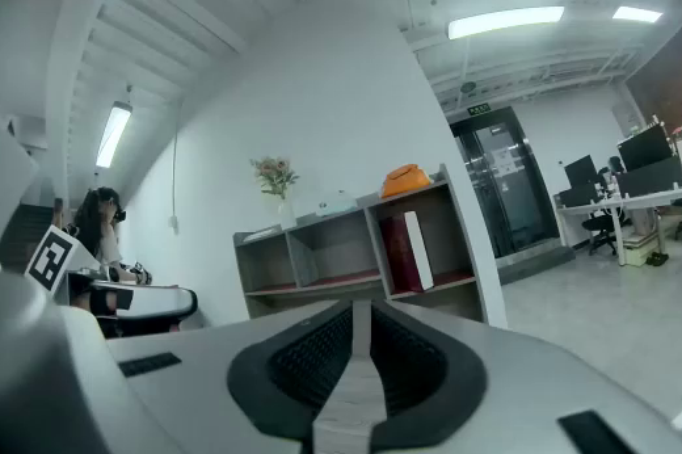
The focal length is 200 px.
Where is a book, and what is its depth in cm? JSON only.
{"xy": [408, 259], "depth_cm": 52.9}
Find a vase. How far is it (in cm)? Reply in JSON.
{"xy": [285, 211], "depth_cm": 74.8}
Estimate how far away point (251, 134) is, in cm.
98.7
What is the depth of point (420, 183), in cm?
56.5
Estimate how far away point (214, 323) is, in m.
0.973
